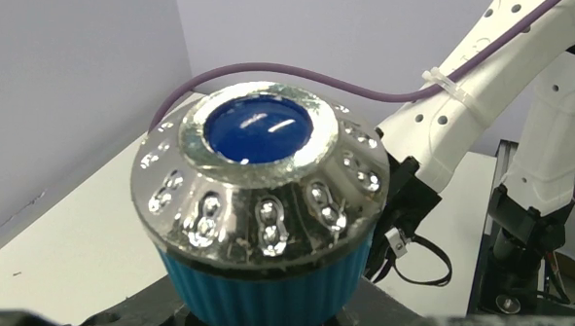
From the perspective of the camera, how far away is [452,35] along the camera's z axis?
75.6 centimetres

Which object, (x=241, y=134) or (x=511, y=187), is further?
(x=511, y=187)

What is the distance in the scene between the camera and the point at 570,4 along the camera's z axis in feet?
1.000

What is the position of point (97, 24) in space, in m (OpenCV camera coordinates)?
(-0.351, -0.255, 0.797)

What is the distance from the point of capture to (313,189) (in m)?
0.061

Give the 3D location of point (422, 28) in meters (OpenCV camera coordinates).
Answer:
(0.243, -0.240, 0.773)

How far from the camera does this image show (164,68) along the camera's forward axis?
992mm

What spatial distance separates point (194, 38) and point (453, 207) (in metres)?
0.701

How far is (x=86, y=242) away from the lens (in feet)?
2.192

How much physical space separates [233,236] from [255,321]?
0.059 feet

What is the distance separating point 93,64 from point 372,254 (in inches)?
27.14

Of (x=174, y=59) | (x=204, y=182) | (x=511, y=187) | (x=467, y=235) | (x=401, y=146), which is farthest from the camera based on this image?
(x=174, y=59)

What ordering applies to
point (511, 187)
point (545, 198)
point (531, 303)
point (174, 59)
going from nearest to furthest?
point (545, 198) → point (511, 187) → point (531, 303) → point (174, 59)

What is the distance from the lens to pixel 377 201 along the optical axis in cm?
6.5

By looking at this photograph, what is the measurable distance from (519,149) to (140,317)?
49.7 cm

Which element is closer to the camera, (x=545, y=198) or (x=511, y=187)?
(x=545, y=198)

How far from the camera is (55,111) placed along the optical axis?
75.5 centimetres

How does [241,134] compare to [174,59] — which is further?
[174,59]

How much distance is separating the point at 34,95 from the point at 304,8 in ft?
1.689

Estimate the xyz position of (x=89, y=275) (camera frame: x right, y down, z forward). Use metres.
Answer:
(-0.295, 0.168, 0.616)

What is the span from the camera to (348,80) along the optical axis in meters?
0.899

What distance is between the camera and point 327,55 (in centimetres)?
88.9
